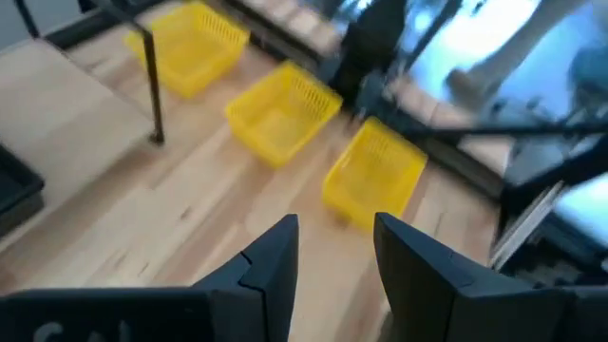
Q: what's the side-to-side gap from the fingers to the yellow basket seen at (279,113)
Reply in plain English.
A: 57 millimeters to the left, roughly.
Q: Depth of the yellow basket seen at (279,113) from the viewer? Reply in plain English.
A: The camera is 514 millimeters from the yellow basket seen at (279,113).
